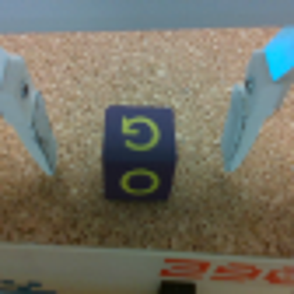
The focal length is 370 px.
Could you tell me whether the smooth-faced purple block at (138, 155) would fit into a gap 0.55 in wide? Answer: no
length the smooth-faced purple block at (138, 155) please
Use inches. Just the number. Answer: 1.8
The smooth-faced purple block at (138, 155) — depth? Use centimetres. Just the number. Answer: 17.2
